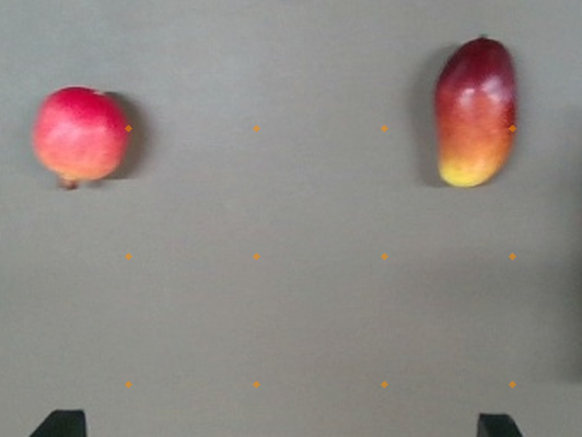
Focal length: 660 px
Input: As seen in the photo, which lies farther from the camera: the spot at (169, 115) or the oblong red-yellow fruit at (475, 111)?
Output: spot at (169, 115)
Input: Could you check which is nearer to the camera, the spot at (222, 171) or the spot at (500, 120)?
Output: spot at (500, 120)
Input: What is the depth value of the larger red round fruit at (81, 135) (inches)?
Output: 21.3
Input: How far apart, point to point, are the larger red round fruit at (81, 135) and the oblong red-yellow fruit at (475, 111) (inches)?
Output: 12.5
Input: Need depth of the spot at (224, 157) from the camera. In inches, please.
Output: 23.6
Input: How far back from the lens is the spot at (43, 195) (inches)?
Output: 24.5
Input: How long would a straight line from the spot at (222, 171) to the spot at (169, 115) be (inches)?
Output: 2.7
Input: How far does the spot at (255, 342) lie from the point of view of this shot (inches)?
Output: 24.5
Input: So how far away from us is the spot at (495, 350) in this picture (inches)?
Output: 23.6
